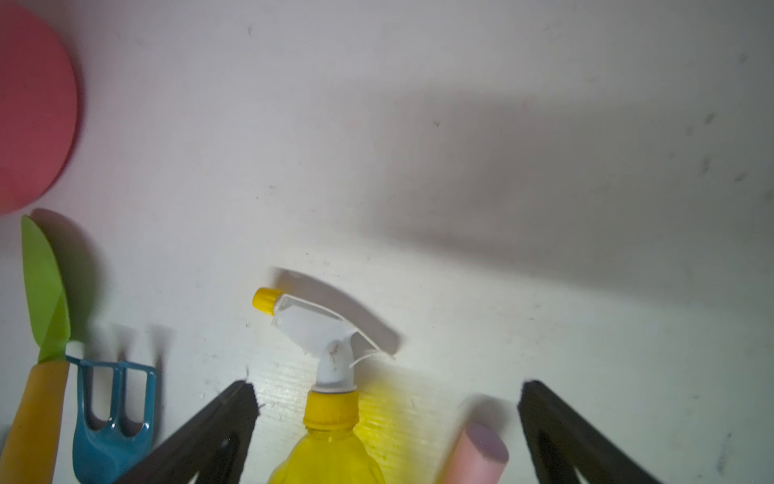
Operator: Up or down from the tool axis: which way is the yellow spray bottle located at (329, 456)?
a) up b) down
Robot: b)
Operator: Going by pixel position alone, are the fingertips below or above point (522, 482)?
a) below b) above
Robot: b)
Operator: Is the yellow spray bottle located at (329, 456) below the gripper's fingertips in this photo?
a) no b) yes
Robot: b)
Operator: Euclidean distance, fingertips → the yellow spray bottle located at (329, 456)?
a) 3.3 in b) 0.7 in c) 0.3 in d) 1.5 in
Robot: a)
